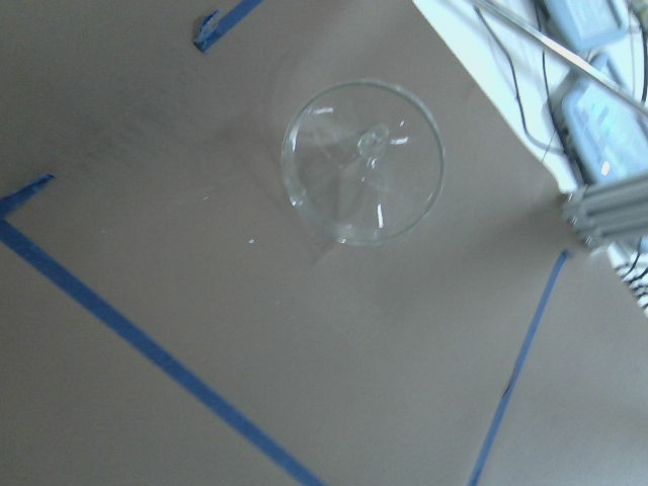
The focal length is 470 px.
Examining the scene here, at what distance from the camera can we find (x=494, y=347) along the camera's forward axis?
43.7 cm

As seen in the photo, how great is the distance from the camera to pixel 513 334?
45.4 cm

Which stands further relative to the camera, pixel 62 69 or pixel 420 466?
pixel 420 466

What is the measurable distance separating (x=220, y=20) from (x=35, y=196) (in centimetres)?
18.5

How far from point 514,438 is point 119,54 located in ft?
1.472

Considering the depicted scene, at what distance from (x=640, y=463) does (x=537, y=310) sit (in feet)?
0.774

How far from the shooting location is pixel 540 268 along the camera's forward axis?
493 mm

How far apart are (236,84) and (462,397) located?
31.5 centimetres

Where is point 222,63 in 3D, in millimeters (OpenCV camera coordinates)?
(-74, -133, 343)

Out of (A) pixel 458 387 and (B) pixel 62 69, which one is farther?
(A) pixel 458 387

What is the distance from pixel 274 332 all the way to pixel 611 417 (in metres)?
0.418

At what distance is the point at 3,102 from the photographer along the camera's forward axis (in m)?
0.264

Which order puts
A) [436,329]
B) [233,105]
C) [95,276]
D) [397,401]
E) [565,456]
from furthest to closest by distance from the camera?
[565,456], [436,329], [397,401], [233,105], [95,276]

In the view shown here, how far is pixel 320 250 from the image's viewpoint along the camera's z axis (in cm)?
35.6

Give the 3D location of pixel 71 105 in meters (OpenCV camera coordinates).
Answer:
(-0.152, -0.084, 0.283)

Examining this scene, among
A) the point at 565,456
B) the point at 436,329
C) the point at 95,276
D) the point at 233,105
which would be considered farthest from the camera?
the point at 565,456

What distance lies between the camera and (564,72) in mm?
768

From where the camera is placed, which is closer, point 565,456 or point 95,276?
point 95,276

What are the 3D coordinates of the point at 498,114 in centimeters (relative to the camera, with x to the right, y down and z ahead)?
(18.8, -14.0, 50.4)

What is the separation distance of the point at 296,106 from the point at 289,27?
68mm

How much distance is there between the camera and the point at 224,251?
0.316 m

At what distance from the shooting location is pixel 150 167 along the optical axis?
0.300 metres

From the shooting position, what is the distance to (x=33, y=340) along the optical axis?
0.250 metres
